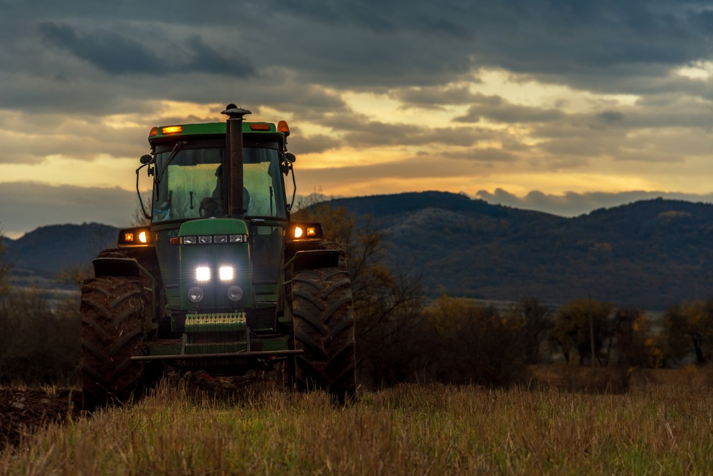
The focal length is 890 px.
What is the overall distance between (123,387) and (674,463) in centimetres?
591

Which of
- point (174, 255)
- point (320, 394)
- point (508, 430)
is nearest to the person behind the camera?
point (508, 430)

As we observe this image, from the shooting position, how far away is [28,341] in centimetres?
4550

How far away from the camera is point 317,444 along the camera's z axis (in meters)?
5.89

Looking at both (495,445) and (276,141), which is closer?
(495,445)

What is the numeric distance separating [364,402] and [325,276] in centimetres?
147

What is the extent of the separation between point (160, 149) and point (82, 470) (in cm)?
664

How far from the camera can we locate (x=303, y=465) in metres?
5.65

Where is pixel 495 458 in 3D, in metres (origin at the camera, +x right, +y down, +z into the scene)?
(0.96, 1.52, 6.17)

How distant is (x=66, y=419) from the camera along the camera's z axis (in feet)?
31.9

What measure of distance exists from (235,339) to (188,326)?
0.53 metres

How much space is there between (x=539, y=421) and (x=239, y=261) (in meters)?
4.18

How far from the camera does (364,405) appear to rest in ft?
30.3

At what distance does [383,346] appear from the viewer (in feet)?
151

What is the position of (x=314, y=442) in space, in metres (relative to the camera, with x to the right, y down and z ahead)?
(-0.29, 1.38, 6.05)

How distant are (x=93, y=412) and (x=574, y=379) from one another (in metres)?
60.6

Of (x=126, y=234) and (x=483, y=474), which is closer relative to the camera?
(x=483, y=474)

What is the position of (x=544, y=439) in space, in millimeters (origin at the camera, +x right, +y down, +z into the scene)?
(1372, 1477, 6527)

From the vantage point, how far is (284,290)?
10852mm

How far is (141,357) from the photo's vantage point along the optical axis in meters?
9.28

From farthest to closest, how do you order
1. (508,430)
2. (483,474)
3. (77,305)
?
(77,305), (508,430), (483,474)

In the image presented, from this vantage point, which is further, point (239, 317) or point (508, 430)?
point (239, 317)

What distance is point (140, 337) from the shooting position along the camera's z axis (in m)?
9.70
